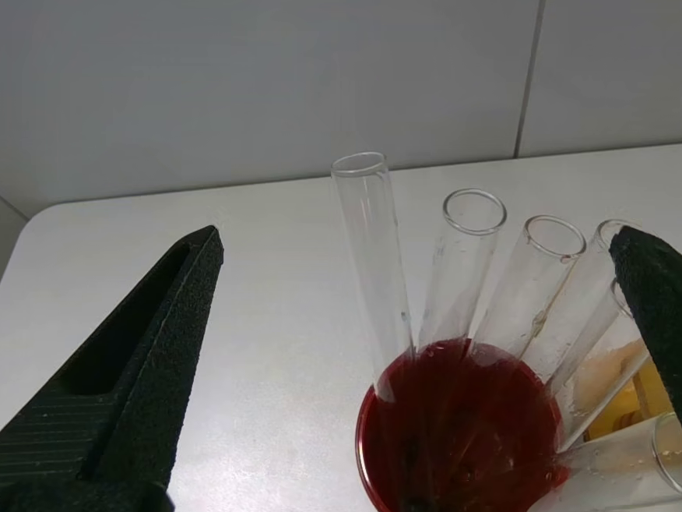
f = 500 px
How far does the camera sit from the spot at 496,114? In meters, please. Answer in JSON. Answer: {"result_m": 0.342}
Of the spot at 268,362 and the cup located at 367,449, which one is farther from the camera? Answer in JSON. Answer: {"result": "spot at 268,362"}
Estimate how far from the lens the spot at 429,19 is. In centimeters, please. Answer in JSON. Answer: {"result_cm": 28.5}
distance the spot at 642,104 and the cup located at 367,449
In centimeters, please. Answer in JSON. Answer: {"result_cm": 29.7}
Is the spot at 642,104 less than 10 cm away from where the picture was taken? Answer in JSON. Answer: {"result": false}
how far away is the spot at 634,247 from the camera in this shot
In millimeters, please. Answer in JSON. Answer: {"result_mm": 110}
